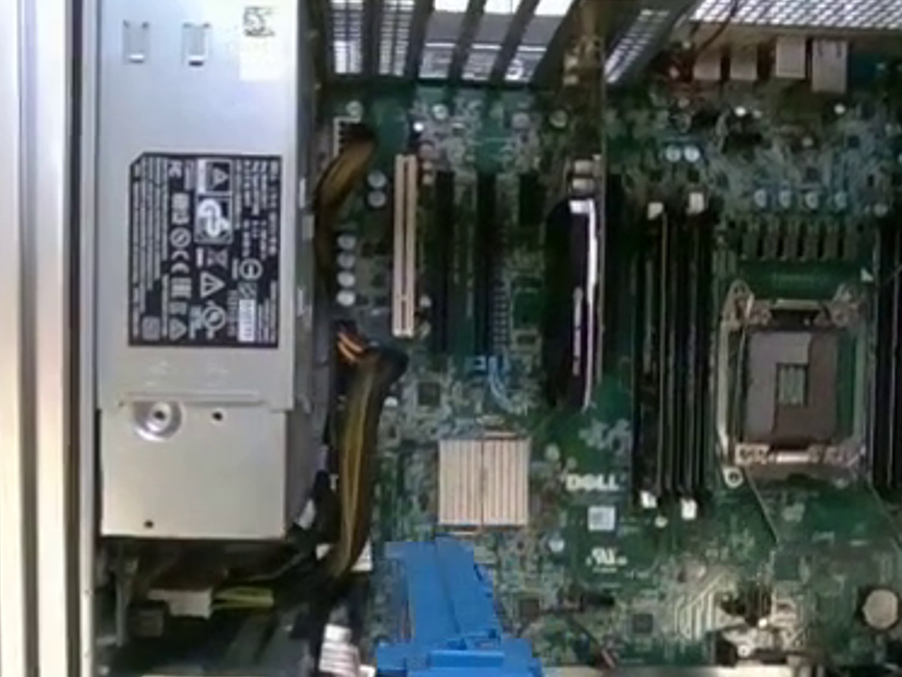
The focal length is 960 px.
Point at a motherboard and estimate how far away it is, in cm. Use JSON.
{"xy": [678, 397], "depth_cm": 47.1}
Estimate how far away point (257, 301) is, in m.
0.32
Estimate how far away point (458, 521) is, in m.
0.47
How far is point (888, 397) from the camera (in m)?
0.48
